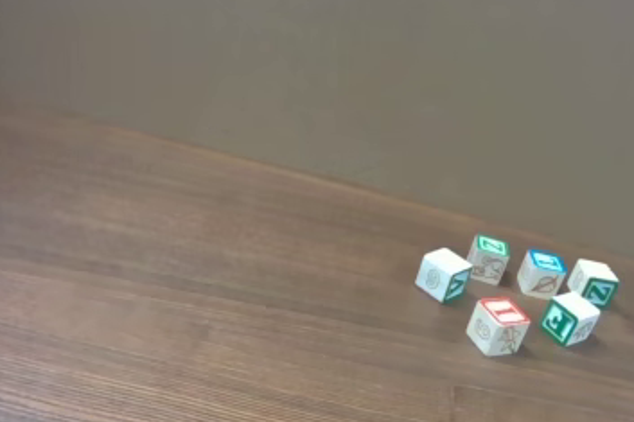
From this vantage point, how far off is the wooden cube seen at (498, 322)?

412 millimetres

Please check if the wooden cube seen at (498, 322)'s width goes beyond 50 millimetres. (yes/no)

no

